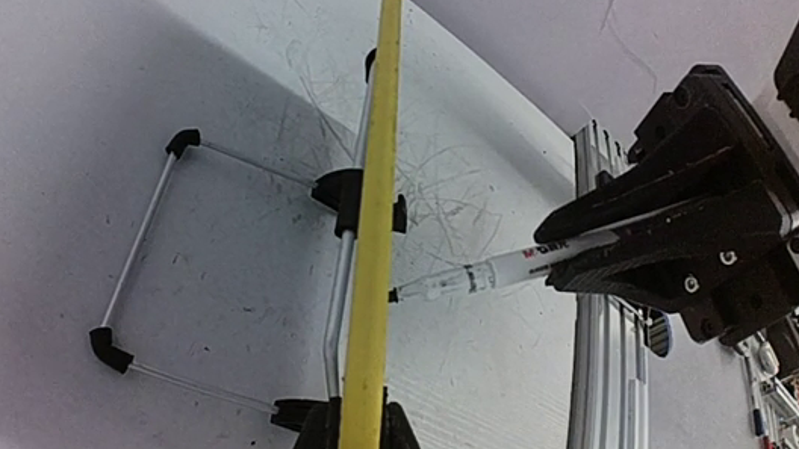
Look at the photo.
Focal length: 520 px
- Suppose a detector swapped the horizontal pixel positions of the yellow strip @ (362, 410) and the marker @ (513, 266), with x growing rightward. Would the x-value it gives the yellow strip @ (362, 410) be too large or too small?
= too large
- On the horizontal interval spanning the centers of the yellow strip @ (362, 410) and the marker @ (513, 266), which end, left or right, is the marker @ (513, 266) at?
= right
